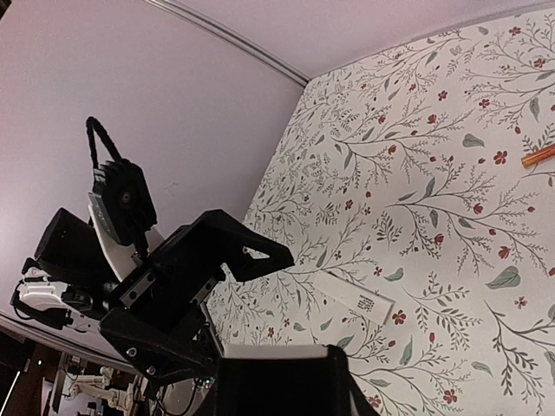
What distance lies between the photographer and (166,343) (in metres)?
0.147

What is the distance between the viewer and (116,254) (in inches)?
7.62

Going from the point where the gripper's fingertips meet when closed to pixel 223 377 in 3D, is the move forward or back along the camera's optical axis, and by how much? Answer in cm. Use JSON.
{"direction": "back", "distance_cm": 2.2}

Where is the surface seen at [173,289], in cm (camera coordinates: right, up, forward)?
(-8.1, -6.4, 21.4)

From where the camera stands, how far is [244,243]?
0.208 meters

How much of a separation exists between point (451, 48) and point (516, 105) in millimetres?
172

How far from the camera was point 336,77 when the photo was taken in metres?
0.652

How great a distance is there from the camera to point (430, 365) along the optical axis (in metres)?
0.227

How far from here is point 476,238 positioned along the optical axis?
0.242 meters

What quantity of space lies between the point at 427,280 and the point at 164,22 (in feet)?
2.802

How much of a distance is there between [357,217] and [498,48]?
12.27 inches

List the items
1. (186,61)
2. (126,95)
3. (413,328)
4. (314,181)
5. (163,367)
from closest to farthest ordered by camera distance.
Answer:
(163,367) < (413,328) < (314,181) < (126,95) < (186,61)

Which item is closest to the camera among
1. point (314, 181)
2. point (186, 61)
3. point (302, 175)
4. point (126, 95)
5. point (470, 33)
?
point (470, 33)

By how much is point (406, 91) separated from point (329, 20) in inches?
10.09

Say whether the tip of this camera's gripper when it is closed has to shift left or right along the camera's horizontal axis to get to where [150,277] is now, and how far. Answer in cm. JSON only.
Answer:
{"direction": "left", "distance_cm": 9.7}

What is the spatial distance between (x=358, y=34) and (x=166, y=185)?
0.592 m

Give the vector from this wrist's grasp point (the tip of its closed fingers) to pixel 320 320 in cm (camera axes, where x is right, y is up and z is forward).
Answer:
(5.6, -10.4, 29.3)

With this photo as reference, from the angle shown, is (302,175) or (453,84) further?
(302,175)

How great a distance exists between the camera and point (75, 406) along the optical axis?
2.581 meters

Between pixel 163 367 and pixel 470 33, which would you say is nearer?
pixel 163 367

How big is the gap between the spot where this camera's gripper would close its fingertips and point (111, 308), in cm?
13.4

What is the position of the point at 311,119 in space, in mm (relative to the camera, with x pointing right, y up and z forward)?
(78, 206, 674)

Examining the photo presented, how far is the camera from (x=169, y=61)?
2.292 ft

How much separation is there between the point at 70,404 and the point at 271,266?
4.377 meters

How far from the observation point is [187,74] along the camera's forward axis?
724mm

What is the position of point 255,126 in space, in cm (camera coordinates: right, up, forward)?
(-6.6, 22.9, 82.1)

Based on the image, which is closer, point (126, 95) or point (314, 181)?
point (314, 181)
